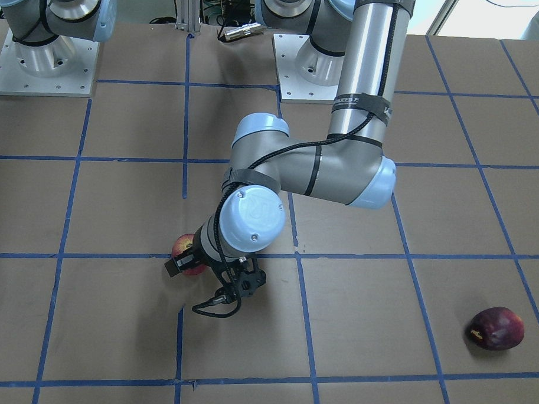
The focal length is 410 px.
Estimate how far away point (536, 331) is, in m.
0.810
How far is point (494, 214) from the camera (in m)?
0.939
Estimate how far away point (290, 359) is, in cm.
76.5
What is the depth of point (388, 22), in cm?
53.7
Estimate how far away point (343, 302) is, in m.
0.824
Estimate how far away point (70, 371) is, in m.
0.735
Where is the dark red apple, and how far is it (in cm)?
(495, 328), 74.3 cm
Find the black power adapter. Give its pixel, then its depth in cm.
(235, 9), 222.9 cm
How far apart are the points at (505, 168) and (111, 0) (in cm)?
101.1
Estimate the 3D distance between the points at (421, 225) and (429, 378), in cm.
31.9
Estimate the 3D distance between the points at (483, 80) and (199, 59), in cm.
79.8
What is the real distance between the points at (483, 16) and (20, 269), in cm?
302.7
